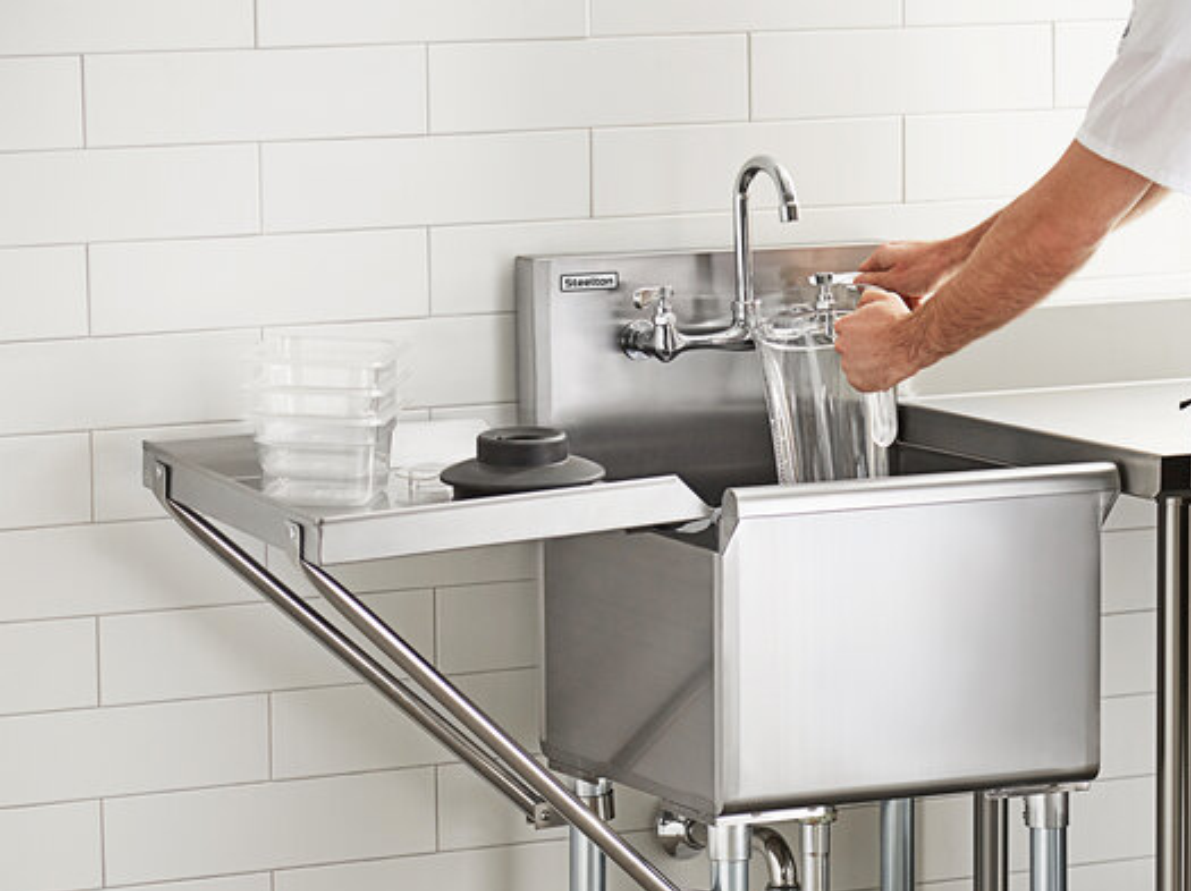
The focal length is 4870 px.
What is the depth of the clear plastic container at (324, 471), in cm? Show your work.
Opposite edges: (259, 466), (391, 465)
True span: about 13.9 cm
Apparent span = sqrt((391 - 259)^2 + (466 - 465)^2) = 132 px
Depth = focal length * true span / apparent span = 4870 * 13.9 / 132 = 512.8 cm
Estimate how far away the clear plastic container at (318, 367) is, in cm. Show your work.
Opposite edges: (257, 360), (399, 366)
True span: about 16.5 cm
Apparent span = sqrt((399 - 257)^2 + (366 - 360)^2) = 142 px
Depth = focal length * true span / apparent span = 4870 * 16.5 / 142 = 565.9 cm
